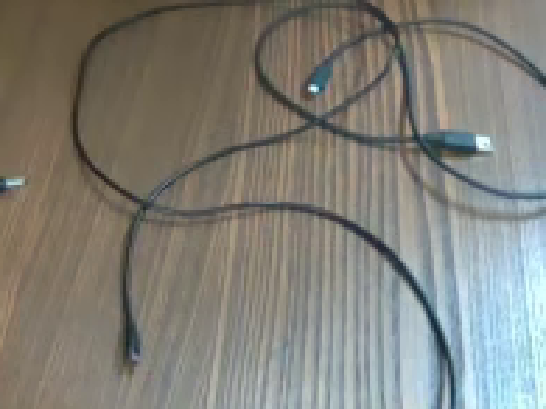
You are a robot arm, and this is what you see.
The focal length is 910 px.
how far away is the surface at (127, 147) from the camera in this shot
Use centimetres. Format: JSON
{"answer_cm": 61.8}
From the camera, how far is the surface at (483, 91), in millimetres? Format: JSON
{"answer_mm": 691}
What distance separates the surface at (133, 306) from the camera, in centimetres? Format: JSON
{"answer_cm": 53.6}
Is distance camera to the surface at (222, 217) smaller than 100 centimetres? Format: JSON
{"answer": true}
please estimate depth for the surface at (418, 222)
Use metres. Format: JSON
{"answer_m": 0.600}
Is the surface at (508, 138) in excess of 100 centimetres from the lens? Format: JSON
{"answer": false}
